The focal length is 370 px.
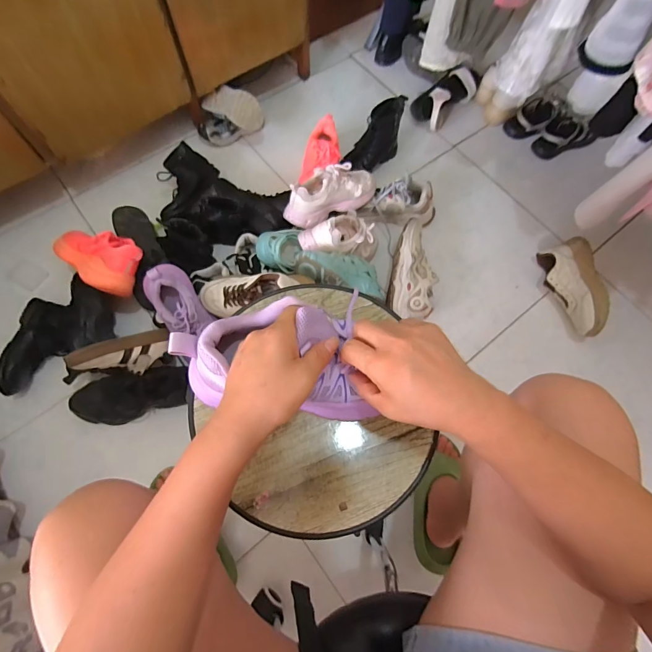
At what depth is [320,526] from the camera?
371 millimetres

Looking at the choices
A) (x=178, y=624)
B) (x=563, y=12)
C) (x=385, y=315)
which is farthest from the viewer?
(x=563, y=12)

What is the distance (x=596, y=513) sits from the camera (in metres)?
0.269

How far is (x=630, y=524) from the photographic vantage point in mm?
267

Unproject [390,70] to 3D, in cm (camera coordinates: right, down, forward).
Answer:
(20.2, -80.7, 115.3)

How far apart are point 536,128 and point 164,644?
1337 mm

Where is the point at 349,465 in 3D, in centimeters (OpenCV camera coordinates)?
(2.5, 14.9, 39.0)

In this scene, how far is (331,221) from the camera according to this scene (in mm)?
769

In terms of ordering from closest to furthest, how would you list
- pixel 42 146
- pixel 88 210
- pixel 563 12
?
1. pixel 563 12
2. pixel 42 146
3. pixel 88 210

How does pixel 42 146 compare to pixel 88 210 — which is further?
pixel 88 210

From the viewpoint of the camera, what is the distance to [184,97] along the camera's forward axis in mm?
905

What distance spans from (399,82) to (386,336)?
1.136 metres

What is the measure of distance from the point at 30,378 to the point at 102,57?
2.271 ft

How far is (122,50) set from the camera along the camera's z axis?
0.773m

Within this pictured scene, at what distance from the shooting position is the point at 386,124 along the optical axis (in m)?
0.930

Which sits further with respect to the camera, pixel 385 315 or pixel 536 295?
pixel 536 295

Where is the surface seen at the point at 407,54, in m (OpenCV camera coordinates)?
(0.254, -0.847, 1.141)

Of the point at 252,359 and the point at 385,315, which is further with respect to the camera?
the point at 385,315

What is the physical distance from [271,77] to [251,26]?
263 mm

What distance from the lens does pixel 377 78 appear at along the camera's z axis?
115.3 cm

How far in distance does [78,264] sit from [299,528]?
0.685 meters

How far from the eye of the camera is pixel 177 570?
0.834ft

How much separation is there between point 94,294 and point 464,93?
1149 mm
